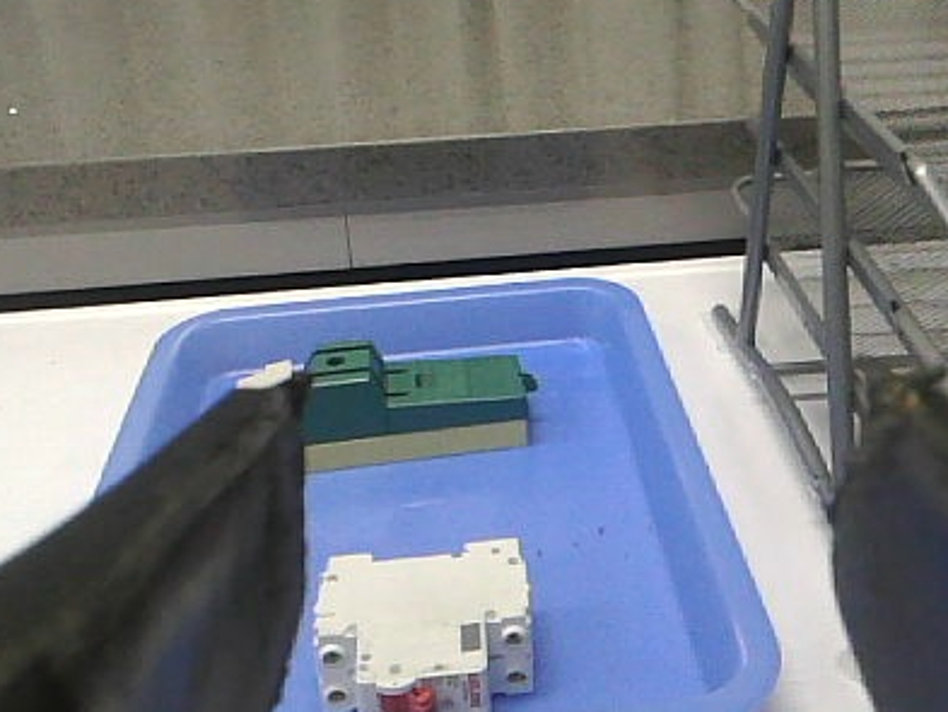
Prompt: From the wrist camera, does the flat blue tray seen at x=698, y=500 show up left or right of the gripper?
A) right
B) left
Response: A) right

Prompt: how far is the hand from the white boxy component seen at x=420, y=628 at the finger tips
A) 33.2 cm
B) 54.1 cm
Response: A) 33.2 cm

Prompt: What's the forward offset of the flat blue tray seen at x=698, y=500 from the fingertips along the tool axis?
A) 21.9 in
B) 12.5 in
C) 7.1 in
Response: B) 12.5 in

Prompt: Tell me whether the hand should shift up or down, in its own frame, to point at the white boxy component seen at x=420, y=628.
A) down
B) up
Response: A) down

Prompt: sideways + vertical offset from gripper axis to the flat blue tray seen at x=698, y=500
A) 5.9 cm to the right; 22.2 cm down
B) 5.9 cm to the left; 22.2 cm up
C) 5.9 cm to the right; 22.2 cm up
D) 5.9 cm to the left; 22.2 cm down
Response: A) 5.9 cm to the right; 22.2 cm down

